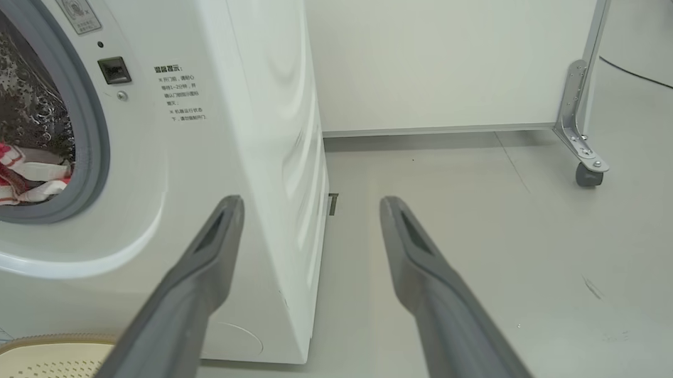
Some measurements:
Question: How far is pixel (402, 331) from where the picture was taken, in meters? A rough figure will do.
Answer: I'd estimate 0.58 meters.

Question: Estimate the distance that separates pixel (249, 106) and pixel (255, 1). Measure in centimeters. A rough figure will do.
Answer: They're about 11 centimeters apart.

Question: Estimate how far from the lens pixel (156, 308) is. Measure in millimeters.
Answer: It's 67 millimeters away.

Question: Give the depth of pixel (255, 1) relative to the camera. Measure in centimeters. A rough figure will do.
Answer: Estimated at 34 centimeters.

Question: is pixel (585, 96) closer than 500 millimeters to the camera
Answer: no

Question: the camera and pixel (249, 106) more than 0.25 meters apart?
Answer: yes

